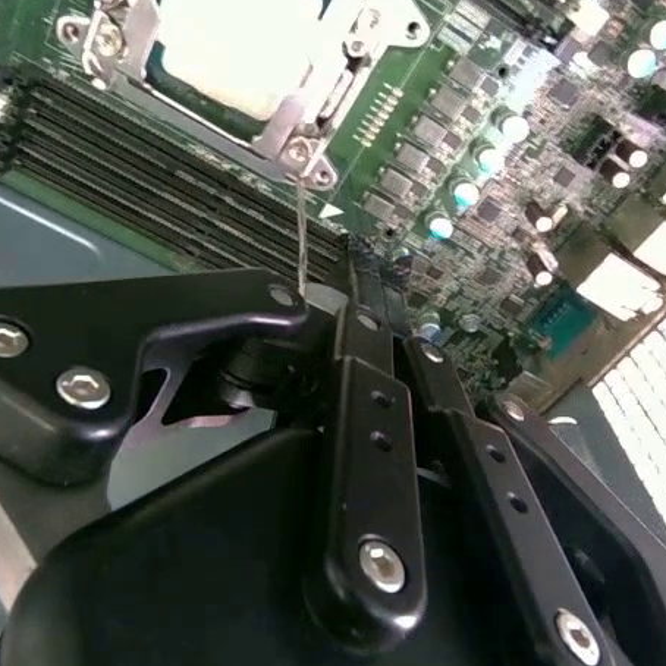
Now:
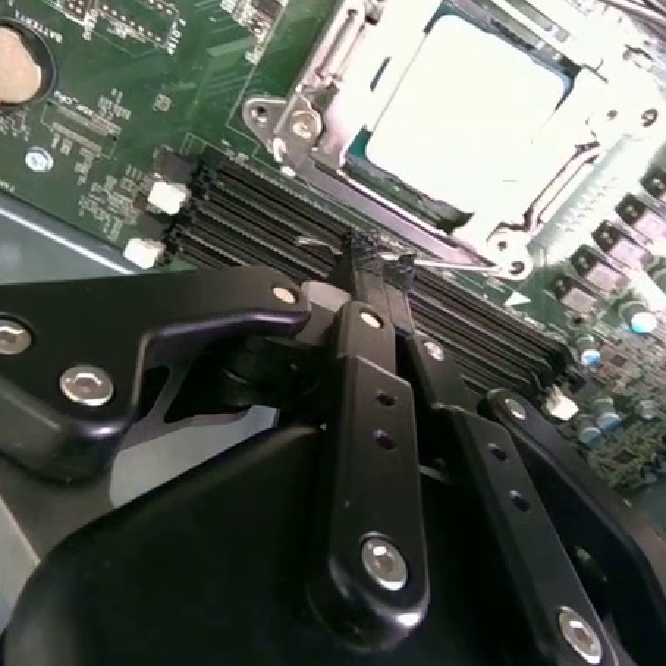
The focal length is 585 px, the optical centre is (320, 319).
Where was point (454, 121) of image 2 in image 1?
[233, 31]
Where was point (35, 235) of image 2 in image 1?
out of view
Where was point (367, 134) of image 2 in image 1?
[161, 46]
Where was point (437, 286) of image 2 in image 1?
[255, 198]
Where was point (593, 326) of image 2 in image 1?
[405, 238]
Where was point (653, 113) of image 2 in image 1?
[416, 26]
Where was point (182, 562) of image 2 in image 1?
on the gripper
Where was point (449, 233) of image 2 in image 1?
[250, 143]
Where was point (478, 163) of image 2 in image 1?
[263, 72]
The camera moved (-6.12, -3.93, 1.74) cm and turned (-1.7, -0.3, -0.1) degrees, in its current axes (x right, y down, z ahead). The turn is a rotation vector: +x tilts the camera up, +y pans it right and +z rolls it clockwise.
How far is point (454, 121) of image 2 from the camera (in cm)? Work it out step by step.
In image 1: (233, 31)
Lens distortion: small
With the camera's turn undone = (233, 31) rotated by (1.7, 0.3, 0.1) degrees = (235, 9)
Disparity in x = 235 - 454 = -219 px
Pixels from centre = 235 - 320 = -85 px
Depth = (focal length * move right - pixels from centre * move ahead) / disparity = (585 * (-6.12) - (-85) * 1.74) / (-219) = (-3580.2 - (-147.9)) / (-219) = -3432.3 / (-219) = 15.7 cm
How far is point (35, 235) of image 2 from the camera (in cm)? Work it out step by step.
In image 1: out of view, so can't triangulate
Estimated depth ~ 18.0 cm
